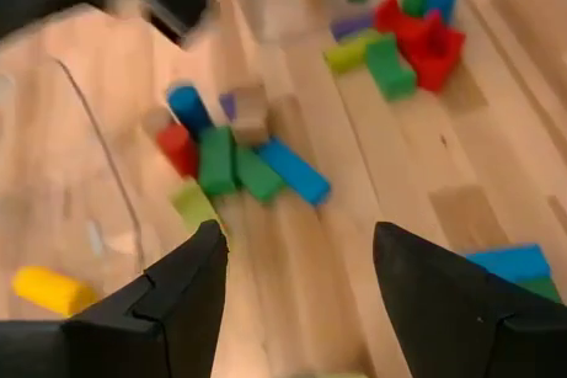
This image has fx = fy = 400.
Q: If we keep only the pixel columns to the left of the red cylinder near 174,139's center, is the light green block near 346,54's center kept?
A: no
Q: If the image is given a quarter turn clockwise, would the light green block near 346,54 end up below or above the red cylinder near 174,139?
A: below
